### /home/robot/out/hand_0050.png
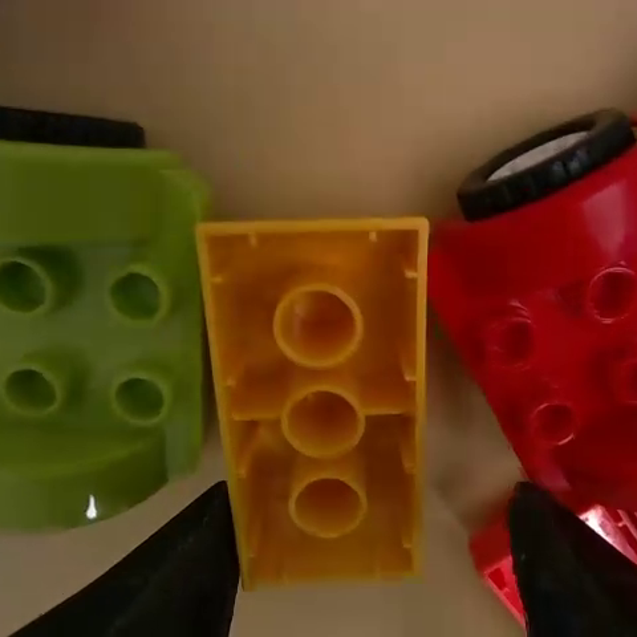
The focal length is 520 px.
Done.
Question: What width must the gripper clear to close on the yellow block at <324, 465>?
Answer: 3.3 cm.

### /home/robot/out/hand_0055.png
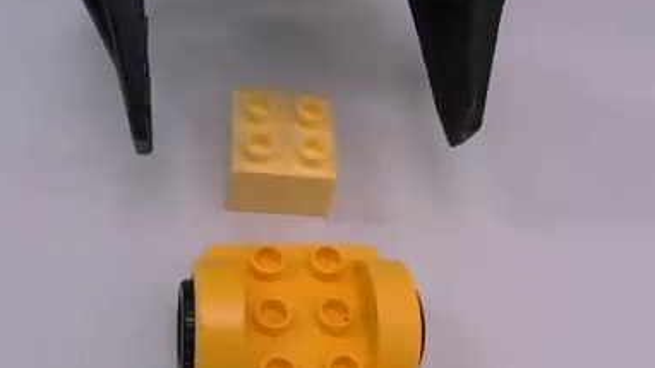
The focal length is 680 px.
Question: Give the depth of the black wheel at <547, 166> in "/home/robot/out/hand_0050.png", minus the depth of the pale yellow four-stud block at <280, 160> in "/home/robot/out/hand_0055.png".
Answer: -13.1 cm.

